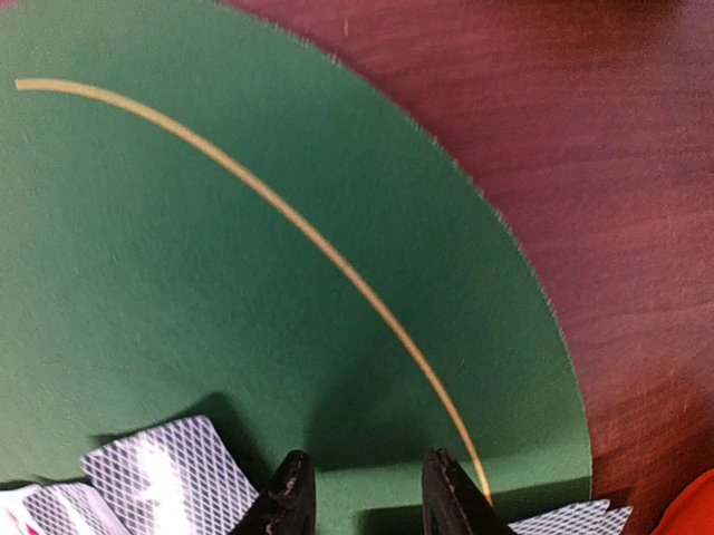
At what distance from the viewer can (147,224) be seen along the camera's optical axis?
8.9cm

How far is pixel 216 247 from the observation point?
90 mm

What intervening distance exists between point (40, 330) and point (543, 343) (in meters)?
0.155

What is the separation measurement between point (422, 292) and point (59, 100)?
0.404 feet

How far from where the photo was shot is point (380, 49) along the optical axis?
8.5 cm

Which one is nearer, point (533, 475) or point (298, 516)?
point (298, 516)

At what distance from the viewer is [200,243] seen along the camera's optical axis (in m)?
0.089

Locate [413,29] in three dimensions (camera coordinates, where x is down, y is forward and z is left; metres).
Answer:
(-0.061, 0.085, -0.013)

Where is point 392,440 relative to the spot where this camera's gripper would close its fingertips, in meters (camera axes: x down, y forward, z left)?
(-0.007, 0.004, -0.007)

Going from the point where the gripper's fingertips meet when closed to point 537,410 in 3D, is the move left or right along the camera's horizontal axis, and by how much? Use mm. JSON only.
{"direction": "right", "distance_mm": 48}

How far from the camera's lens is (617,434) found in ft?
0.324

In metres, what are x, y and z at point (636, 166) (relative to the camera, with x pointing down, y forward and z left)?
(-0.028, 0.088, -0.080)

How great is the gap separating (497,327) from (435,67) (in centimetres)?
6.8

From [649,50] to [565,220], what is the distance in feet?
0.225

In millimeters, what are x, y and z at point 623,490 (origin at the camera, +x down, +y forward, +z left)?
(86, 102, -99)

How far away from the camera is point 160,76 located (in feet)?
0.275

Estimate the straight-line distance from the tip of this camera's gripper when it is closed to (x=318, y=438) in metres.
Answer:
0.016

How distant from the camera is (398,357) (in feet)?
0.304

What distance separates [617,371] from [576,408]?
0.018 m

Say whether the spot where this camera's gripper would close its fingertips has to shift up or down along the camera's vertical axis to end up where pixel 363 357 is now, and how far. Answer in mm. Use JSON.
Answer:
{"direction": "up", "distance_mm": 32}

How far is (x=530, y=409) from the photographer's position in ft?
0.310

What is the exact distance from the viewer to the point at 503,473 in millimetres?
97
